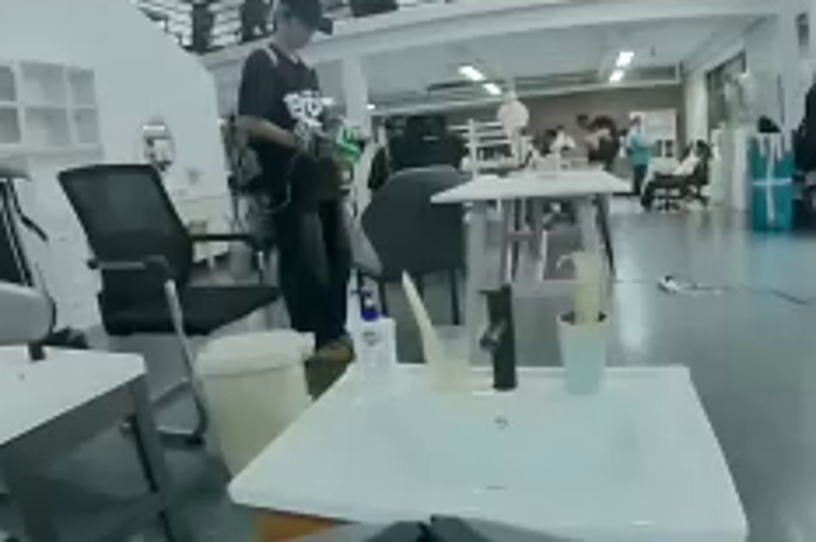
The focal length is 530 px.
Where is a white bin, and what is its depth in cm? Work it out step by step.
Pixel: (253, 372)
Opposite edges: (212, 410), (306, 383)
Span in the image = sqrt((306 - 212)**2 + (410 - 383)**2) = 98 px
True span ~ 26.0 cm
Depth = focal length * true span / span in the image = 530 * 26.0 / 98 = 140.6 cm
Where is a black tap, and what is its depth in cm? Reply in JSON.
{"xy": [495, 340], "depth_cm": 83.2}
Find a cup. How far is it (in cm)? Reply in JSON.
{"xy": [579, 337], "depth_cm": 78.4}
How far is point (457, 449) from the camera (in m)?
0.700
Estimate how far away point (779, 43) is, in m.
5.019
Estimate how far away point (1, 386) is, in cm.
103.2
